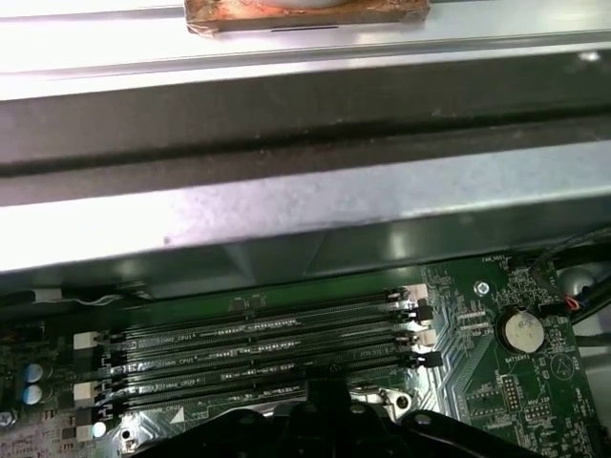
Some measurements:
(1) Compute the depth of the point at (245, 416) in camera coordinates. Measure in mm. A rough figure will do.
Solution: Its depth is about 105 millimetres.
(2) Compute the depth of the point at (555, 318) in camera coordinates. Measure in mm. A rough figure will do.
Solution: Its depth is about 193 millimetres.
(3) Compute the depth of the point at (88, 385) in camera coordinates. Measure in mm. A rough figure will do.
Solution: Its depth is about 154 millimetres.
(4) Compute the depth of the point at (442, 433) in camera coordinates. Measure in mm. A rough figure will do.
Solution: Its depth is about 99 millimetres.
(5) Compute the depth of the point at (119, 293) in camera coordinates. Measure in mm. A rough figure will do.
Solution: Its depth is about 162 millimetres.
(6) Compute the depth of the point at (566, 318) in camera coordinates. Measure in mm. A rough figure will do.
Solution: Its depth is about 194 millimetres.
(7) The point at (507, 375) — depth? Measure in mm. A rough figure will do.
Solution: Maybe 185 millimetres.
